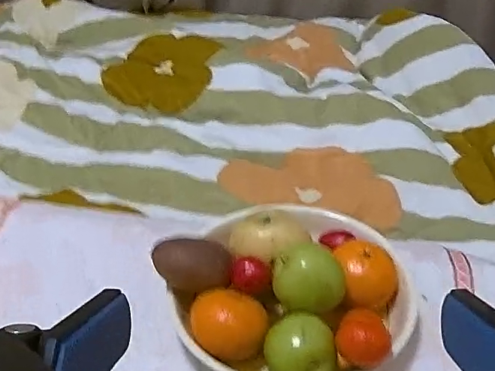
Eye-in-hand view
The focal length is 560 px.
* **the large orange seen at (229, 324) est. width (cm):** 5.7
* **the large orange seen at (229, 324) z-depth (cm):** 38.6
